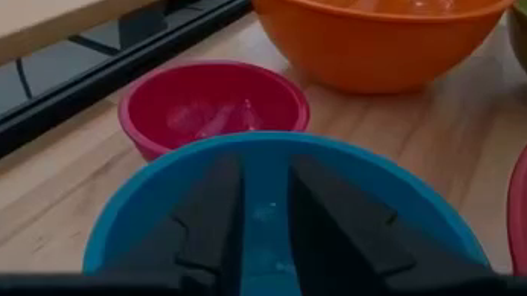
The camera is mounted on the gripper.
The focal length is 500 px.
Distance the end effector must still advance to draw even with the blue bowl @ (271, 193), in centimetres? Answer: 13 centimetres
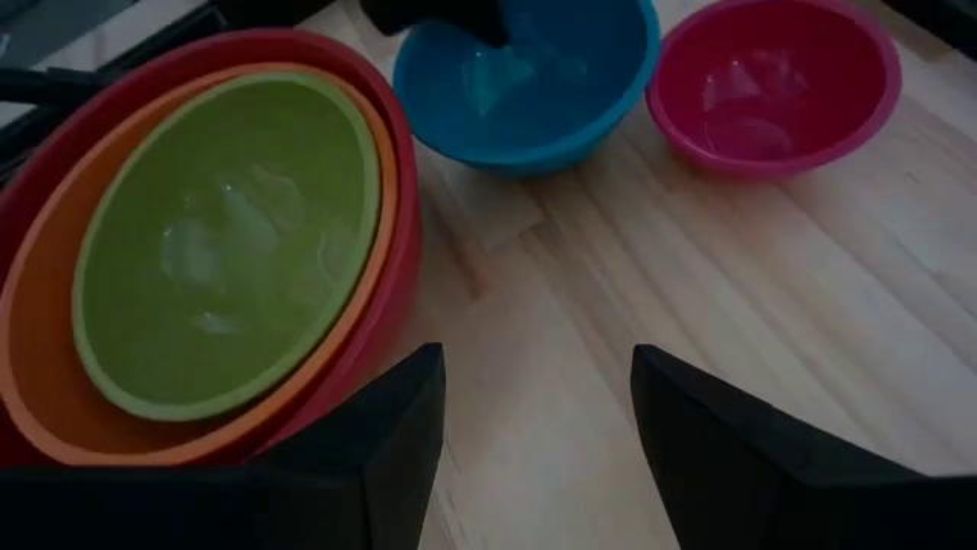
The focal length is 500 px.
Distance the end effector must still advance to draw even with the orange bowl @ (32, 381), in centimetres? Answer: 10 centimetres
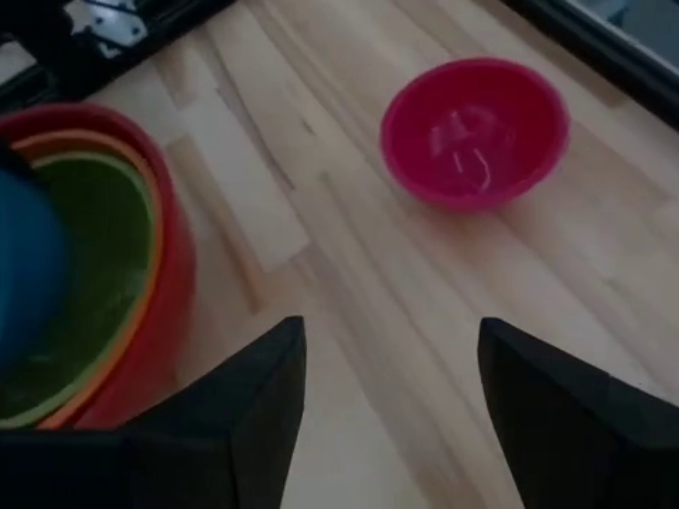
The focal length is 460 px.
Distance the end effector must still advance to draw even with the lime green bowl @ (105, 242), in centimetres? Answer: 19 centimetres
